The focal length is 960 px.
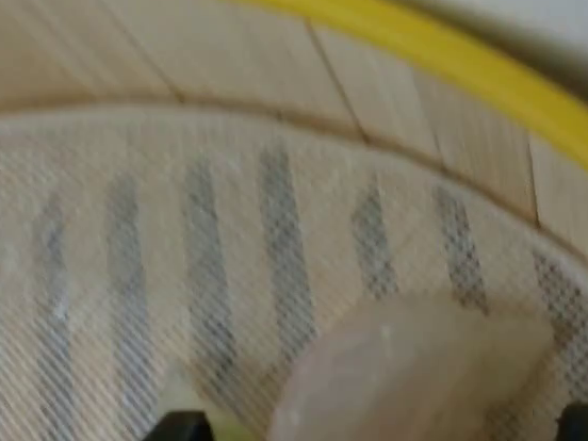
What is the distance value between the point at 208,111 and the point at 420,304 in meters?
0.048

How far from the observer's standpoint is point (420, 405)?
130 millimetres

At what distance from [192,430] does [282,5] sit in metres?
0.058

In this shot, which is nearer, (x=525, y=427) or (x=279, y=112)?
(x=525, y=427)

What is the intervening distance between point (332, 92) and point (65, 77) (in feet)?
0.149

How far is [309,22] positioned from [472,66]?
23 millimetres

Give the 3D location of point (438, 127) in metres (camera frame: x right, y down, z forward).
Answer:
(0.020, -0.013, 0.132)

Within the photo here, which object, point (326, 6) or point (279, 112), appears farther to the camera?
point (279, 112)

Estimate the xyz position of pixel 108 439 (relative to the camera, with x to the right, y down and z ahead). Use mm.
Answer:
(-27, 32, 141)

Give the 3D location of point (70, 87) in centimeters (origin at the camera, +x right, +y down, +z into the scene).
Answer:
(-3.6, -2.1, 15.8)

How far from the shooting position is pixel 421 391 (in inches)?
5.13

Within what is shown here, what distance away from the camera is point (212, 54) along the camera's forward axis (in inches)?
5.70

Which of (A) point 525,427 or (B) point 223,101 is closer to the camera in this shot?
(A) point 525,427

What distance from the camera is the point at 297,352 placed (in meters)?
0.139

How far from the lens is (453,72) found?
123 mm

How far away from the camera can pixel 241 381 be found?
0.140 meters

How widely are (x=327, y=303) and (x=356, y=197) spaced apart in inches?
0.63

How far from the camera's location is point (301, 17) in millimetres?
131

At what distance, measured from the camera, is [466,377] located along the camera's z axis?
13.0 centimetres

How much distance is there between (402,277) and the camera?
0.134 meters
